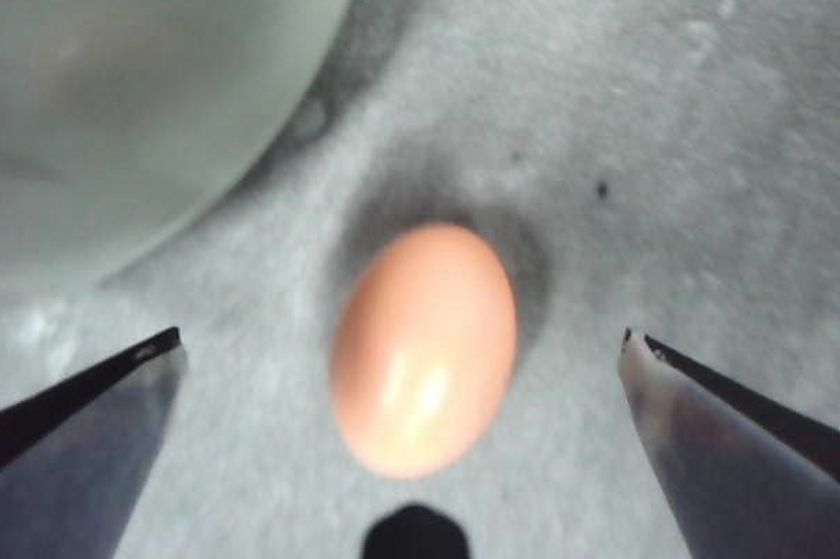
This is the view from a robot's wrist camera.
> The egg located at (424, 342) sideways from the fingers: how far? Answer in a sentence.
It comes to 0.4 centimeters right.
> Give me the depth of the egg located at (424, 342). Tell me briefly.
14.0 centimeters, roughly.
